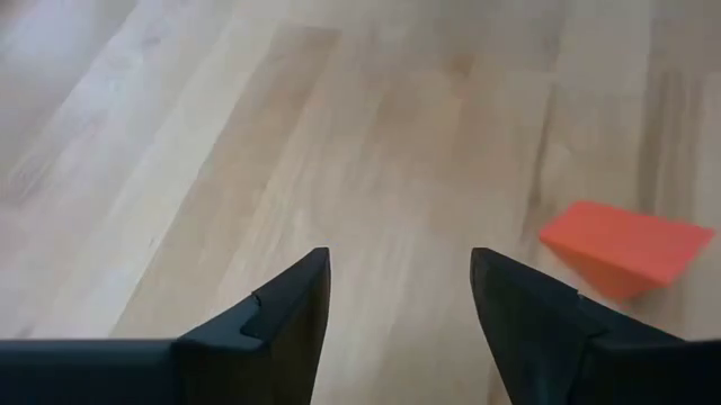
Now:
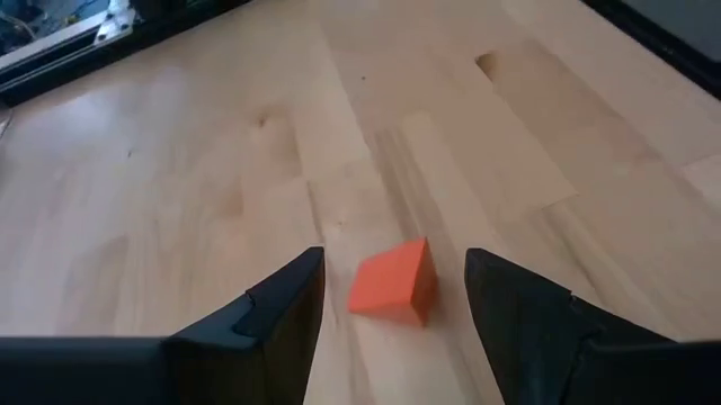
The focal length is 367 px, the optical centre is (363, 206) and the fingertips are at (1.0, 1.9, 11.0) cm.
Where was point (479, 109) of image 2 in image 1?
out of view
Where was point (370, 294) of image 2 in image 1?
[574, 236]
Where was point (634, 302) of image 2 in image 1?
out of view
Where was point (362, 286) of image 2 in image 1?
[567, 224]
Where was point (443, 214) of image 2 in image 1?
[697, 207]
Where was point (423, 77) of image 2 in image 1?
out of view
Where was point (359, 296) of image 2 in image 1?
[560, 232]
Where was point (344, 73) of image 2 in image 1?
out of view
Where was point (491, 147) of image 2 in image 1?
out of view
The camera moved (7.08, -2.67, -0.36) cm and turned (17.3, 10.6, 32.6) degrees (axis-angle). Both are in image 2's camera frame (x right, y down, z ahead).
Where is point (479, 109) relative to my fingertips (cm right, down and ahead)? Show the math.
In image 1: out of view, so can't triangulate
Estimated depth: about 23.7 cm
Right of the camera = (x - centre x) * depth / focal length = (479 - 363) * 23.7 / 367 = 7.5 cm
Down from the camera = (y - centre y) * depth / focal length = (109 - 206) * 23.7 / 367 = -6.3 cm
From the fingertips = (right, down, depth) - fingertips = (7.5, -6.3, 23.7) - (1.0, 1.9, 11.0) = (6.5, -8.2, 12.7) cm
If I closed now, would that point be between the fingertips? no
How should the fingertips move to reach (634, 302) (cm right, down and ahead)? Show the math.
In image 1: out of view, so can't triangulate
Estimated depth: about 15.5 cm
Right of the camera: about 11.7 cm
Down from the camera: about 4.1 cm
From the fingertips = (right, down, depth) - fingertips = (11.7, 4.1, 15.5) - (1.0, 1.9, 11.0) = (10.7, 2.2, 4.5) cm
If I closed now, would that point be between the fingertips? no
